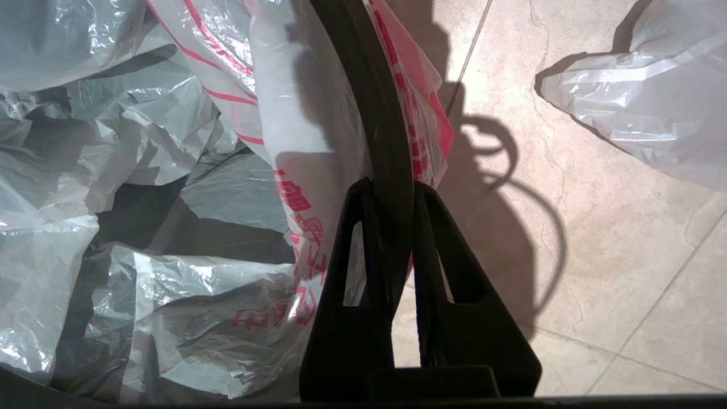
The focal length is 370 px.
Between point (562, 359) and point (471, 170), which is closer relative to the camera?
point (471, 170)

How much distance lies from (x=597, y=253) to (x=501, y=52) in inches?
9.60

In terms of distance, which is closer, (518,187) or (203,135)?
(203,135)

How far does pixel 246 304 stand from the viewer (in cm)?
20.7

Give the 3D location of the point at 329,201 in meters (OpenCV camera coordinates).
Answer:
(-0.015, -0.001, 0.152)

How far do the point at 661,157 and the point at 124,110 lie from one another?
0.383 m

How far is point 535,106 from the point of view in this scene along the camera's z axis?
356mm

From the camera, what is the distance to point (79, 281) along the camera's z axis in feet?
0.668

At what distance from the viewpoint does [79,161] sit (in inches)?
7.85

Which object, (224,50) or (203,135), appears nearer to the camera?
(224,50)

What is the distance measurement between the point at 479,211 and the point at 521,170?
0.061 meters

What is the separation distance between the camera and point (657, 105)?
278mm

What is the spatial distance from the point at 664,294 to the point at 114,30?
0.551 metres

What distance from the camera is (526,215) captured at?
0.397 m

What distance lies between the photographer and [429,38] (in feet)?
1.141

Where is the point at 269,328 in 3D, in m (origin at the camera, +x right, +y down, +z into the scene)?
(-0.050, 0.065, 0.190)

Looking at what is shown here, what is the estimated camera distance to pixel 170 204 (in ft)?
0.837

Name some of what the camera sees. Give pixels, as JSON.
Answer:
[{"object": "hoop", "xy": [369, 102]}]
